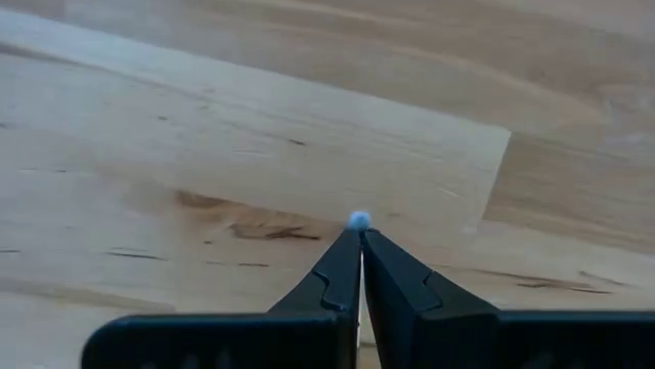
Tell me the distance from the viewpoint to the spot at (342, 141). 11.0 cm
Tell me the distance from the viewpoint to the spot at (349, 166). 11.2 cm
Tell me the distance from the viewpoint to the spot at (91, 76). 10.2 cm
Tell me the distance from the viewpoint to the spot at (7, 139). 10.5 cm
